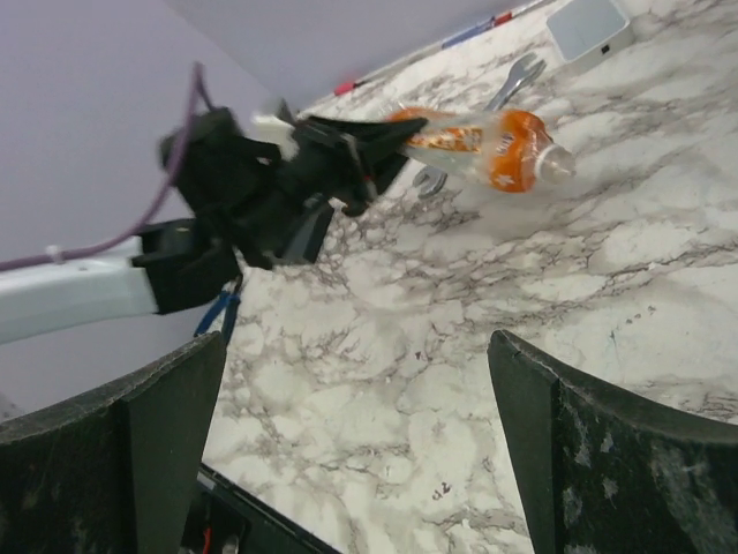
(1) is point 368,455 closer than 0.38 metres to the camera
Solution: No
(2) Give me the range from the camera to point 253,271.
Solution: 0.818 metres
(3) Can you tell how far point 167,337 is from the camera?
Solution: 0.851 metres
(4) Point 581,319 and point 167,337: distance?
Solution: 0.737 metres
